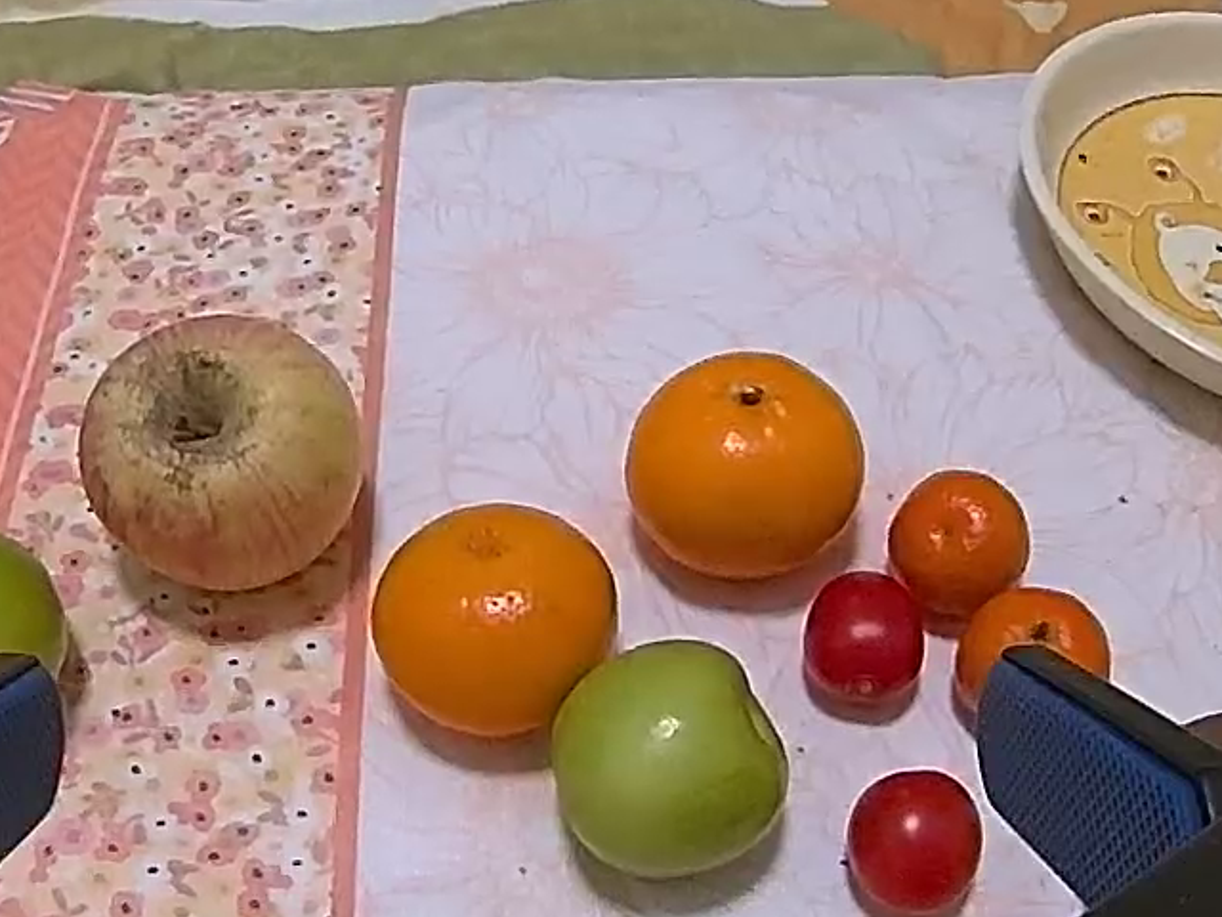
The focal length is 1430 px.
Please work out how wide the green apple seen at (x=665, y=744) is. In millimetres, please. Tell me briefly. The estimated width of the green apple seen at (x=665, y=744) is 49 mm.
Give me the range from the camera to the green apple seen at (x=665, y=744). In millimetres, please. Tell me briefly. The green apple seen at (x=665, y=744) sits 294 mm from the camera.
